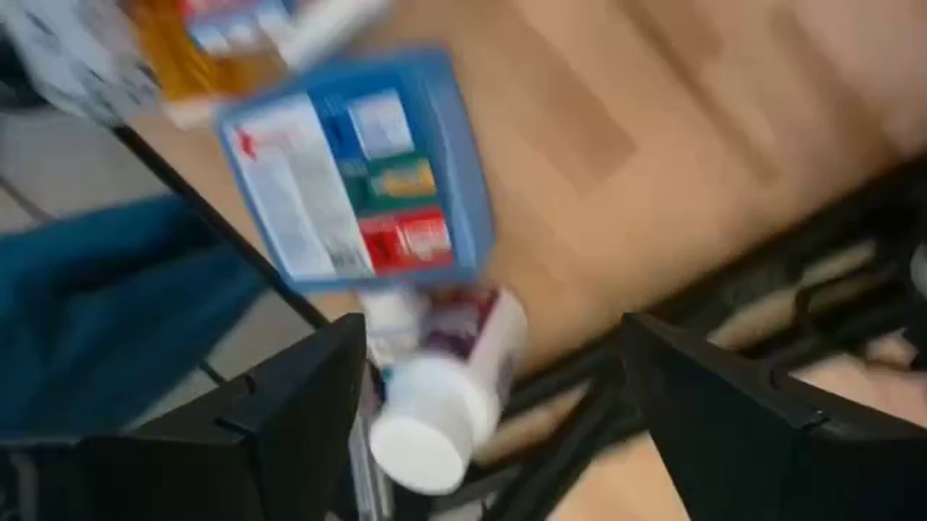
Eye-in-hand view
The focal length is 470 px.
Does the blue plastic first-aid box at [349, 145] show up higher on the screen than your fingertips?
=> yes
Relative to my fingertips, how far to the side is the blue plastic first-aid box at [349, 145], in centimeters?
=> left by 7
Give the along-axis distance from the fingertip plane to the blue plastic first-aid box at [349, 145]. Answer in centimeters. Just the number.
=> 18
